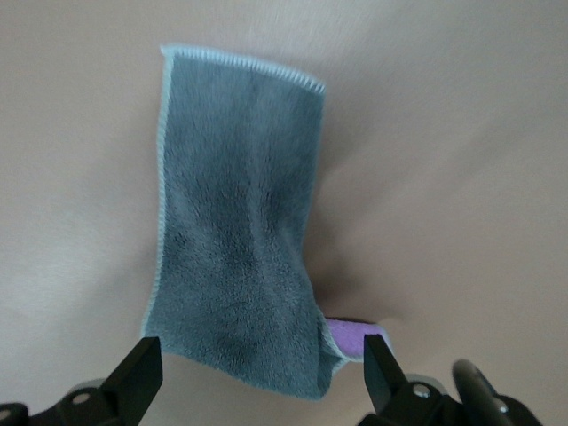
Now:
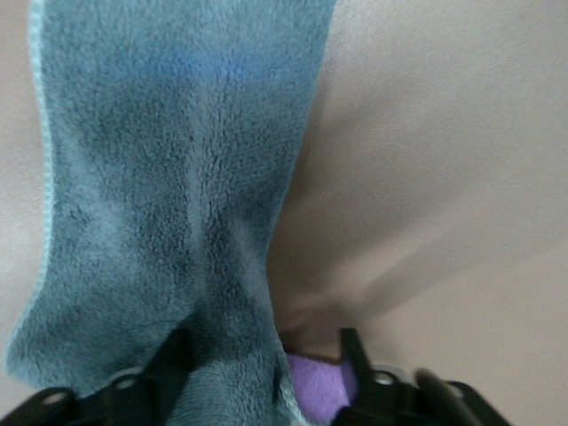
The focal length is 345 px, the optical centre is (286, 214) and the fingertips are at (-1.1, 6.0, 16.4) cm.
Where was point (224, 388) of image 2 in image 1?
[286, 337]
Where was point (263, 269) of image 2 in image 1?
[300, 258]
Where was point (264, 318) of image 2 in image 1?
[307, 286]
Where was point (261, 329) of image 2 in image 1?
[306, 293]
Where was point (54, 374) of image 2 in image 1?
[175, 342]
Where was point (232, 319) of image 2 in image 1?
[287, 289]
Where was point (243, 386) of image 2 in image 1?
[299, 333]
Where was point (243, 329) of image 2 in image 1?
[295, 294]
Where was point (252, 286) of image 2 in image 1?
[297, 267]
